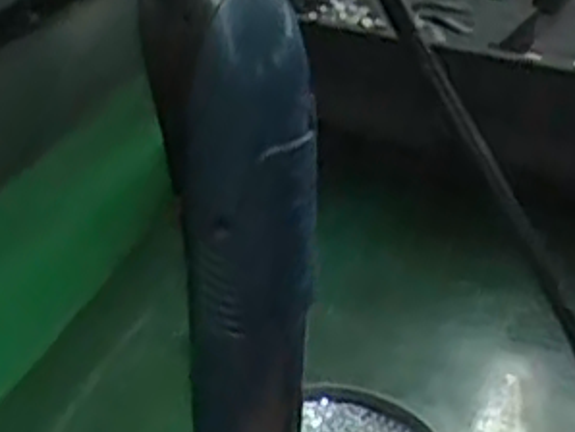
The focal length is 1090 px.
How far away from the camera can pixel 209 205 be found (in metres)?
0.273

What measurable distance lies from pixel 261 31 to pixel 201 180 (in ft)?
0.135

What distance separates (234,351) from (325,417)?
9.91 inches

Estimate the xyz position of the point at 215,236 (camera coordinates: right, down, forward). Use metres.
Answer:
(-0.018, 0.005, 0.276)

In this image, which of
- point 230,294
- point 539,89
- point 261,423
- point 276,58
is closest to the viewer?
point 276,58

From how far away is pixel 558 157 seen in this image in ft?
2.150

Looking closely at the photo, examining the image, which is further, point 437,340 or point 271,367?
point 437,340

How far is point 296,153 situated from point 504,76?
15.89 inches

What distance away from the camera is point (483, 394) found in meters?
0.564

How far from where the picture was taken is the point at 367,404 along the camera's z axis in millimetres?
539

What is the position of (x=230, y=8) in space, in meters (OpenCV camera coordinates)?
(-0.013, -0.048, 0.253)

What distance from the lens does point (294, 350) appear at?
306 millimetres

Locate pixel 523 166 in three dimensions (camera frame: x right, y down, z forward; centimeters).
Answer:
(13.0, -2.7, 60.4)

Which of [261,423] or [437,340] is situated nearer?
[261,423]

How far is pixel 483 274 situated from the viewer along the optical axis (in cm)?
73.0

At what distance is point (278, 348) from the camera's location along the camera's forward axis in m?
0.303

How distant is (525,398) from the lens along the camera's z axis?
1.869 ft

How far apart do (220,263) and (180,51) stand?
2.17 inches

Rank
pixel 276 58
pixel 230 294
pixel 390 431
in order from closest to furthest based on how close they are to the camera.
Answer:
1. pixel 276 58
2. pixel 230 294
3. pixel 390 431

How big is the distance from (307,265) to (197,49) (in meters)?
0.065

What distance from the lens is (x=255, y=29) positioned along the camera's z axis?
0.832 ft

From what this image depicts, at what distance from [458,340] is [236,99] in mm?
456

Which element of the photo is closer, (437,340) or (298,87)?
(298,87)
